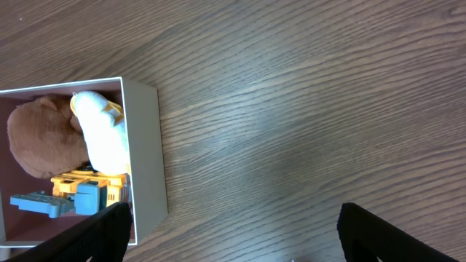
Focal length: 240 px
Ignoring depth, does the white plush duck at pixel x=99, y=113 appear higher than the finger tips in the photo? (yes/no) Yes.
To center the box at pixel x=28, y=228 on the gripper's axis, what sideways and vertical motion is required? To center the box at pixel x=28, y=228 on the tool axis, the gripper moves 28.0 cm left and 18.6 cm down.
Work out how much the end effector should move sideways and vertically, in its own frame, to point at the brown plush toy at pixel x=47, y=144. To line the gripper up with the brown plush toy at pixel x=47, y=144 in its own frame, it should move 23.2 cm left and 6.8 cm down.
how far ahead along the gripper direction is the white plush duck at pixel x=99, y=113 Roughly 20.7 cm ahead of the tips.
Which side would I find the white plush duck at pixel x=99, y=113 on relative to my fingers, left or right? Left, I think.
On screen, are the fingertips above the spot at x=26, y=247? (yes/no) Yes.
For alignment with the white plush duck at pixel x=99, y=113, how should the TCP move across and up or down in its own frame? Move the gripper 16.8 cm left and 3.3 cm down.
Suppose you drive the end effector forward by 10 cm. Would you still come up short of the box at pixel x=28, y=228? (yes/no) yes
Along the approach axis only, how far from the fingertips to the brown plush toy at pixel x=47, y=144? Something like 18.7 cm.
